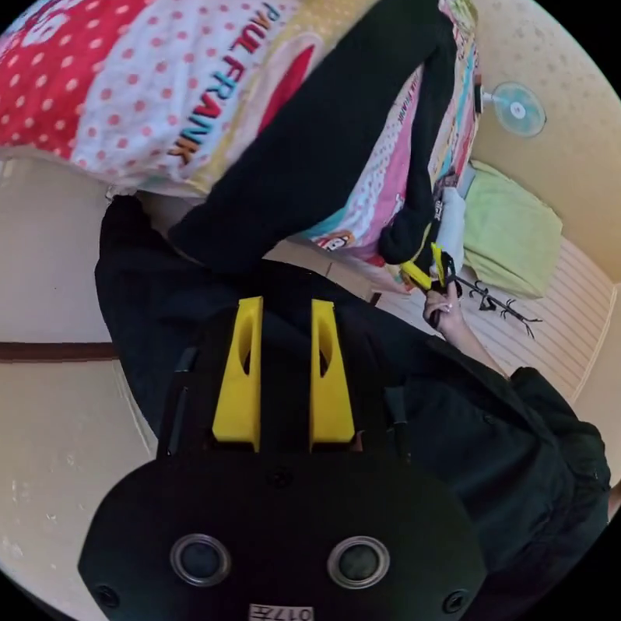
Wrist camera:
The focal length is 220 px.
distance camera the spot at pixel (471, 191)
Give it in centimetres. 135.0 centimetres.
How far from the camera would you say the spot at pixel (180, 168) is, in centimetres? 12.4 centimetres.
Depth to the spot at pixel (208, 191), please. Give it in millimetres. 162 millimetres.
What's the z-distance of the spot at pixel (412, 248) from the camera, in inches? 16.5 inches.
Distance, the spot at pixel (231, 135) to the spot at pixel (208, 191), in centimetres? 5.7 centimetres.
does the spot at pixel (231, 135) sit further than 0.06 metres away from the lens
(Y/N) Y.
